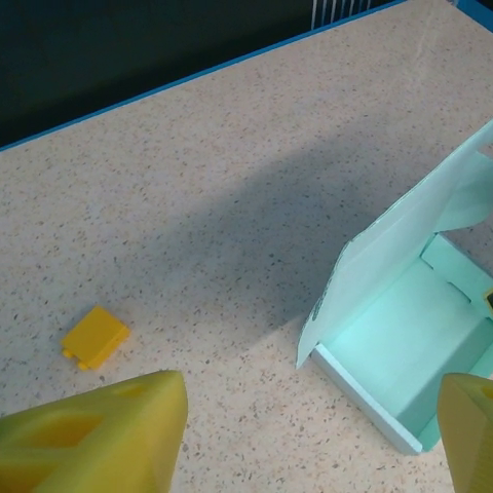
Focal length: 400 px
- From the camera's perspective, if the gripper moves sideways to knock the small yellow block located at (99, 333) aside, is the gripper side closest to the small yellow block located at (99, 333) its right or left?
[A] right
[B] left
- [B]
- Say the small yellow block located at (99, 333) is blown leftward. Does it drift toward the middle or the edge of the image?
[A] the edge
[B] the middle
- [A]
